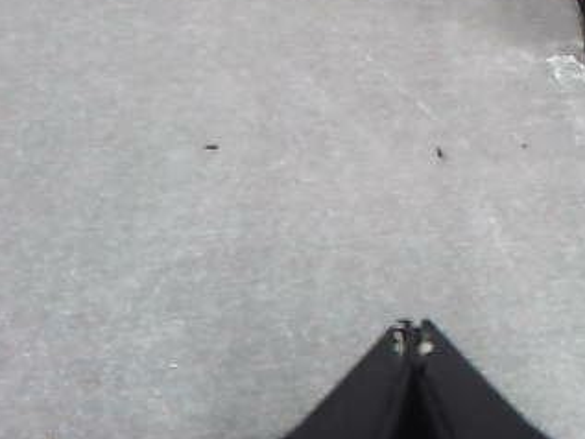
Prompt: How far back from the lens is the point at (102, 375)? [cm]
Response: approximately 22.1 cm

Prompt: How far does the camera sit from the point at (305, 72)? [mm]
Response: approximately 299 mm

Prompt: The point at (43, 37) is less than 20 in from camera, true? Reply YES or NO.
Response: YES

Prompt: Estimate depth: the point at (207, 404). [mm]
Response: approximately 213 mm

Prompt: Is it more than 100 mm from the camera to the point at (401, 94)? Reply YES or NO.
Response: YES

